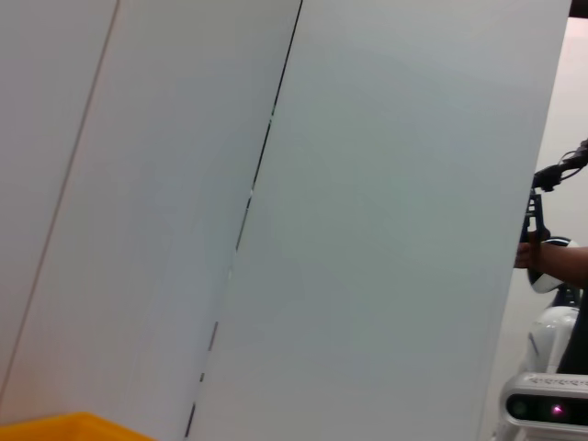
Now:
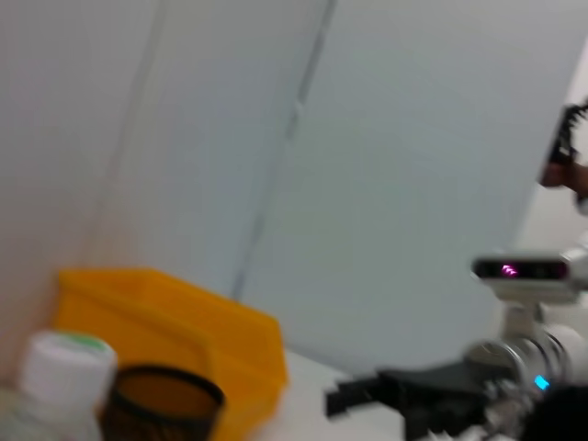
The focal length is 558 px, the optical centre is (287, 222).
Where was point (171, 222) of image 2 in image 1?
[132, 369]
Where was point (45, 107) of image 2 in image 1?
out of view
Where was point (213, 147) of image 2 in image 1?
[179, 276]
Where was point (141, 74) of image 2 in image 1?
[94, 209]
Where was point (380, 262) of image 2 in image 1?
[372, 391]
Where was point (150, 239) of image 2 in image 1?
[106, 393]
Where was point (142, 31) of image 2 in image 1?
[96, 162]
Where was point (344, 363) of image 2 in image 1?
out of view
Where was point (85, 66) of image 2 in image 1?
[26, 208]
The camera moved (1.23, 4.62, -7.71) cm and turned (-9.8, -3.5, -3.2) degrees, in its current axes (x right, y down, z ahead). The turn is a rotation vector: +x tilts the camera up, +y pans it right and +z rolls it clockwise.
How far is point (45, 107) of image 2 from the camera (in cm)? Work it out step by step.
In image 1: out of view, so can't triangulate
Depth ≈ 49.8 cm
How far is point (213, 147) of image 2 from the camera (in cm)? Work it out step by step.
In image 1: (179, 276)
Lens distortion: small
Without the rotation = (179, 276) rotated by (9.8, 3.5, 3.2) degrees = (214, 175)
Disparity in y = 175 - 147 = 28 px
Pixels from centre = 175 - 222 = -47 px
Depth = (focal length · move down - pixels from centre · move ahead) / disparity = (558 · 4.62 - (-47) · (-7.71)) / 28 = (2577.96 - 362.37) / 28 = 2215.59 / 28 = 79.1 cm
